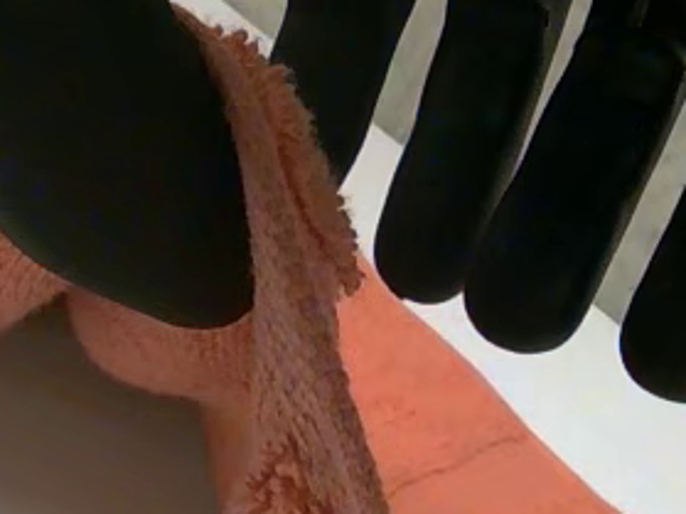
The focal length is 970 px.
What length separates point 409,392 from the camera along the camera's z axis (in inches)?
15.52

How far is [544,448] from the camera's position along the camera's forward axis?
0.401 m

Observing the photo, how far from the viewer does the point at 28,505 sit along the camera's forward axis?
0.808 ft

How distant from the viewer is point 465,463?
371mm

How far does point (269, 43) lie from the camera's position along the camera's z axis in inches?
30.56

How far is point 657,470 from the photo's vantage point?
1.595 ft

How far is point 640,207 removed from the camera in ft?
2.134

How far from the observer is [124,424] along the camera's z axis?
0.290m

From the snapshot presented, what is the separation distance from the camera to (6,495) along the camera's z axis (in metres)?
0.246
